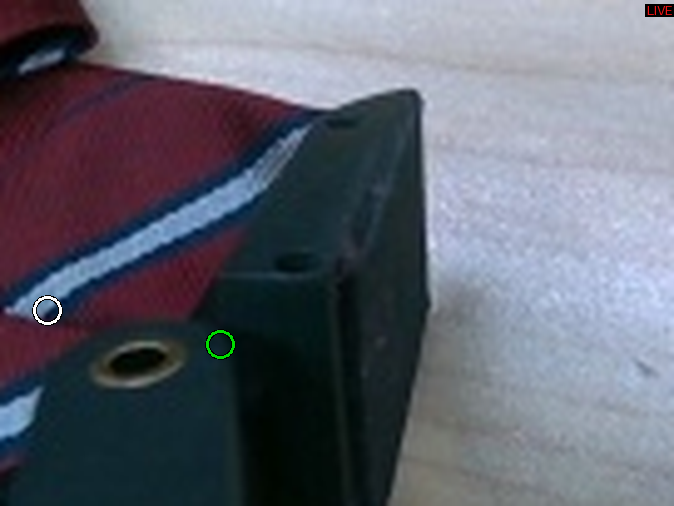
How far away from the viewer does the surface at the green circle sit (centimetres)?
7 centimeters
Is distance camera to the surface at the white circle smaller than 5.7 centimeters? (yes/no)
No
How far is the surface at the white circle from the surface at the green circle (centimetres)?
5 centimeters
